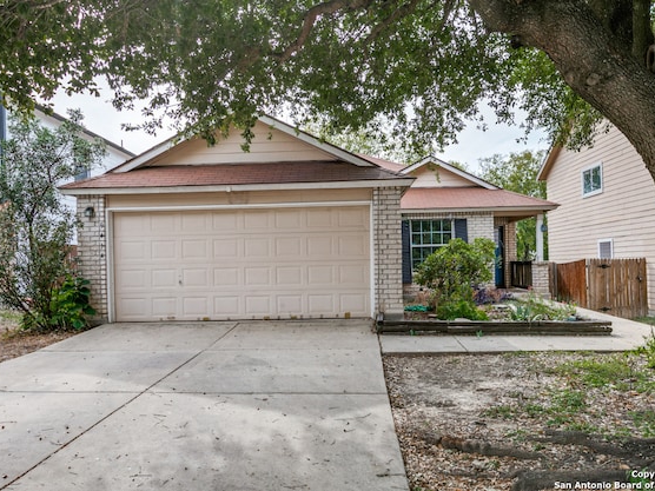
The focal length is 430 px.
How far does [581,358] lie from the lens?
244 inches

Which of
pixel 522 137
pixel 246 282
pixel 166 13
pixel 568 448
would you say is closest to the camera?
pixel 568 448

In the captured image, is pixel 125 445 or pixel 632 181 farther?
pixel 632 181

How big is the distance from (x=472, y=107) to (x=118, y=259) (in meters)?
7.65

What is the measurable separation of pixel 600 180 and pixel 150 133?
545 inches

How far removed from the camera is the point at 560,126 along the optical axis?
7.62 metres

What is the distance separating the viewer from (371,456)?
329 centimetres

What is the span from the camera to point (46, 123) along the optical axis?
14.1 meters

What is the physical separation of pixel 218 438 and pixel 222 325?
5.27 meters

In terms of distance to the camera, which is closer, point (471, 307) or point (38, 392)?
point (38, 392)

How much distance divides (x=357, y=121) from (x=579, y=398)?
499 cm

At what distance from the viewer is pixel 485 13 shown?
352 cm

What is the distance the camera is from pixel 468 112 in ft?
24.5

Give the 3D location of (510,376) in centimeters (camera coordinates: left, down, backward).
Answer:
(-231, 165, -542)

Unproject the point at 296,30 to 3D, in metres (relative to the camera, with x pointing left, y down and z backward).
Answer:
(0.41, -2.82, -5.63)

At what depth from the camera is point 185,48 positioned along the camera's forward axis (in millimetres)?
4985

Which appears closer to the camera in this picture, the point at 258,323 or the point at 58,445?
the point at 58,445

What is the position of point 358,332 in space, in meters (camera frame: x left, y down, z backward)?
(-0.58, 1.61, -7.92)

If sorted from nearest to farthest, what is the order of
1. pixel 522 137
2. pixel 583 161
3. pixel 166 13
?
pixel 166 13 < pixel 522 137 < pixel 583 161

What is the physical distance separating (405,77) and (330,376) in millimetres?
4737

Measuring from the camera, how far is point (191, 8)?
4.52 metres

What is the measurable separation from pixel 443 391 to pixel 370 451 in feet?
6.11

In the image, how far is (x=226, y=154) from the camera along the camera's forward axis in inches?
384
